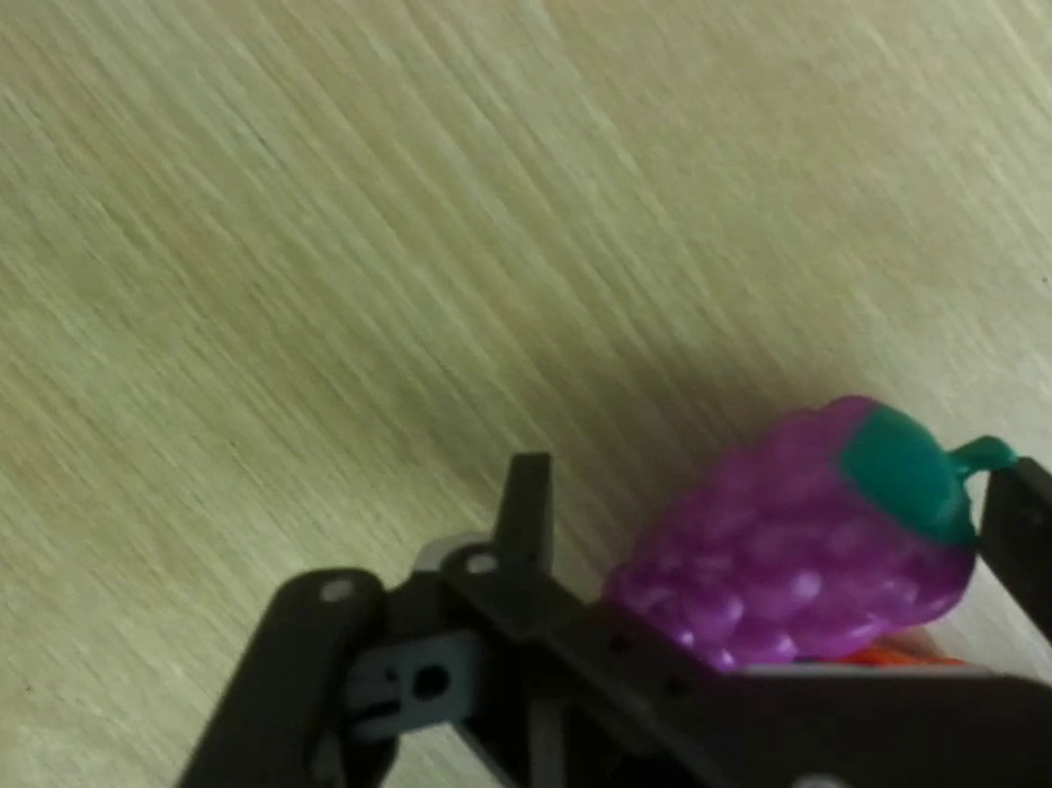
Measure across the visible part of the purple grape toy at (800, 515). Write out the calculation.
Real size ≈ 4.1 cm
Opposite edges: (737, 449), (908, 628)
Apparent size = sqrt((908 - 737)^2 + (628 - 449)^2) = 248 px
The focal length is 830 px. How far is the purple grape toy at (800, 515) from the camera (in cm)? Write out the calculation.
Distance = focal length * real size / apparent size = 830 * 4.1 / 248 = 13.7 cm
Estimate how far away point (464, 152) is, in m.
0.16
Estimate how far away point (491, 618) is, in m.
0.10
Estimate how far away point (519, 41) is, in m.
0.16
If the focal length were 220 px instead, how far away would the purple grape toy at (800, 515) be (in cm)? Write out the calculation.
Distance = focal length * real size / apparent size = 220 * 4.1 / 248 = 3.6 cm
